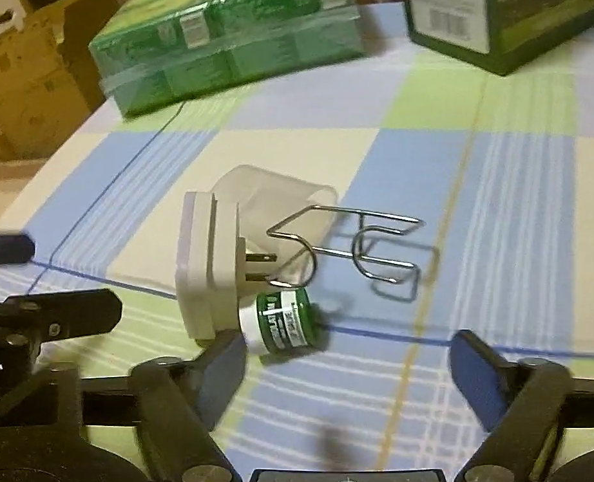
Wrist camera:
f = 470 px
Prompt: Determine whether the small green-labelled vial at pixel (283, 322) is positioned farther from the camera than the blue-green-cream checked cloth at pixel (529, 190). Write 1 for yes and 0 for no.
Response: 0

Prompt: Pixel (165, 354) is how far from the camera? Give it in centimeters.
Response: ~26.0 cm.

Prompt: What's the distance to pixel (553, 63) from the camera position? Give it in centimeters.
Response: ~36.3 cm.

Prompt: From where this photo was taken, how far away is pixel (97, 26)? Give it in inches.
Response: ~40.5 in.

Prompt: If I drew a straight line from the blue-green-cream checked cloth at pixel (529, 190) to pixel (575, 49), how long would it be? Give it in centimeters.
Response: ~21.8 cm.

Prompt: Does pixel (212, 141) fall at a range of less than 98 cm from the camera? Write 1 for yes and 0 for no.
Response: 1

